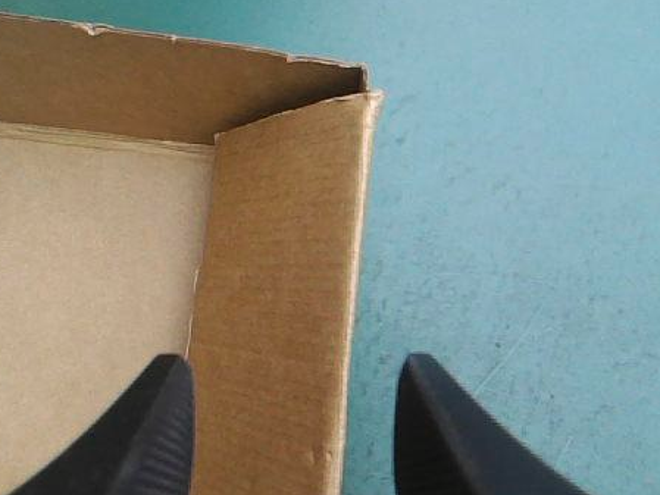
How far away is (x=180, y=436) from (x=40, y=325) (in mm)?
204

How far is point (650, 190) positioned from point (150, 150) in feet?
0.748

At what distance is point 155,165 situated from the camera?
0.300 metres

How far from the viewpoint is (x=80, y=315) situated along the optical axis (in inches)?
11.43

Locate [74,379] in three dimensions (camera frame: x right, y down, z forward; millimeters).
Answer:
(-102, 53, 286)

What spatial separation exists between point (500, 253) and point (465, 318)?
0.112 feet

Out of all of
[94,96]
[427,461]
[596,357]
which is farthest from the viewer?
[596,357]

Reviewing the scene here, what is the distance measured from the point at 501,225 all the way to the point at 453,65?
81mm

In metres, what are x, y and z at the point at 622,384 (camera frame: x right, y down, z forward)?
(0.128, 0.060, 0.334)

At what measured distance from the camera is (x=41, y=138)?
299mm

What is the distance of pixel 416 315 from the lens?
33.5 centimetres

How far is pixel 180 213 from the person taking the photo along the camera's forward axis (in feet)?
0.977

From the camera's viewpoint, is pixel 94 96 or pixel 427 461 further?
pixel 94 96

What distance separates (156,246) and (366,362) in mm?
108

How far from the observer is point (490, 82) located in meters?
0.352

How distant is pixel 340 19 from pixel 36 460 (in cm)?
24.0

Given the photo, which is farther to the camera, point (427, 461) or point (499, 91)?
point (499, 91)

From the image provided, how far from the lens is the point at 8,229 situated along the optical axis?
293mm

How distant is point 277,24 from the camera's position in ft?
1.153

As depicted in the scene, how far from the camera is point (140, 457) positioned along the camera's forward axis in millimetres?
87

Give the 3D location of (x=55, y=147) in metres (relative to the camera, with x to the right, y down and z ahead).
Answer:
(-0.116, -0.042, 0.299)

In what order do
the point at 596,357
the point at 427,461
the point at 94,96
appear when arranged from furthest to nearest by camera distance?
the point at 596,357, the point at 94,96, the point at 427,461
